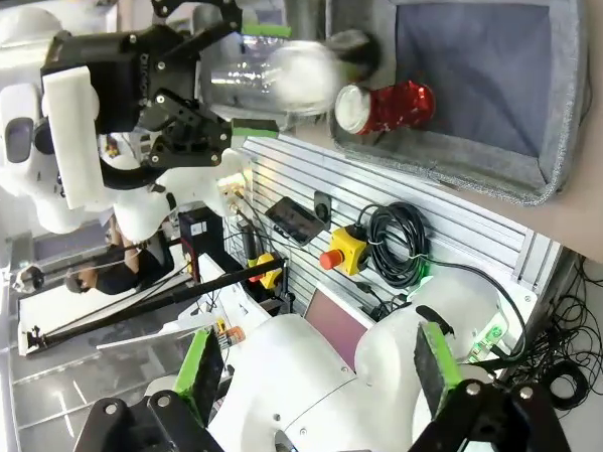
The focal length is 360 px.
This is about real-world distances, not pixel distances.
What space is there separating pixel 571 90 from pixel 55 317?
405.1cm

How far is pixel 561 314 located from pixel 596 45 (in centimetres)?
121.3

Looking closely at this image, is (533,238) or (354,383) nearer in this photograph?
(354,383)

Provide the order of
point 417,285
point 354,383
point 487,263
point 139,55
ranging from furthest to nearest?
point 417,285 → point 487,263 → point 354,383 → point 139,55

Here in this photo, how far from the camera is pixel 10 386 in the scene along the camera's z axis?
235.0cm

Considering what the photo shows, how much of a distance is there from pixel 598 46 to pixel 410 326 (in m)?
0.402

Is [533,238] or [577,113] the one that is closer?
[577,113]

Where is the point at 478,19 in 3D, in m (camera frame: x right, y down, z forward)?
(0.190, -0.226, 0.321)

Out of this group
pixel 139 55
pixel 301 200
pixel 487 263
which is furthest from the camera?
pixel 301 200

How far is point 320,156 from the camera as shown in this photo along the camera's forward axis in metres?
0.817

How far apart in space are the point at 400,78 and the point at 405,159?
125 millimetres

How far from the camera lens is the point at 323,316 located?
0.858 meters

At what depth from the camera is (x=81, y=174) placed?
18.1 centimetres

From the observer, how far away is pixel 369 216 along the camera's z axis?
0.743m

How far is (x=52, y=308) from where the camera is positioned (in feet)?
10.248

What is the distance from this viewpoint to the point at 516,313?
0.497 meters

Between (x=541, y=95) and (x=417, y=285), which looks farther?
(x=417, y=285)

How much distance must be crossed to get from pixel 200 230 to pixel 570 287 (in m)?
1.951

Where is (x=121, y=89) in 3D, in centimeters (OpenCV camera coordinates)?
(-11.6, -8.9, 20.5)

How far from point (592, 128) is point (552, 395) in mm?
1351

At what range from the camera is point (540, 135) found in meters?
0.307

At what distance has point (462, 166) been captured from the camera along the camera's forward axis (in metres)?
0.367

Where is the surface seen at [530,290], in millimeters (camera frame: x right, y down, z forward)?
(353, 97, 483)
